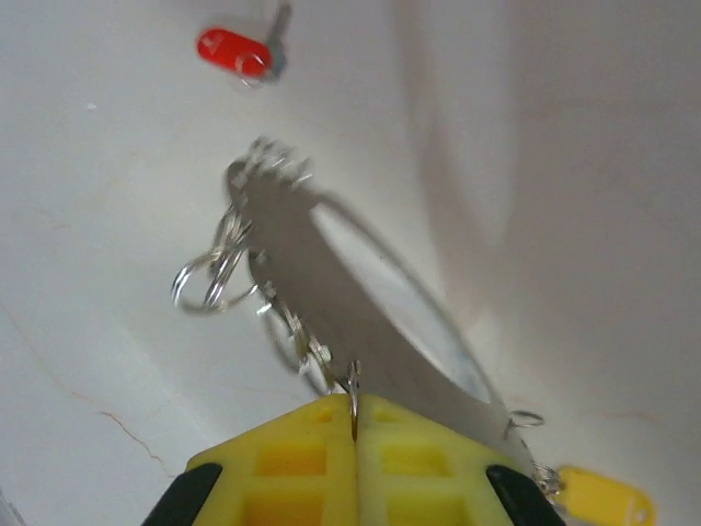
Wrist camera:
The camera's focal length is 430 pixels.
Straight-line range from the fingertips to the red-headed key at [237, 54]: 0.228 m.
Distance from the fingertips to the yellow key at [599, 501]: 0.177 m.
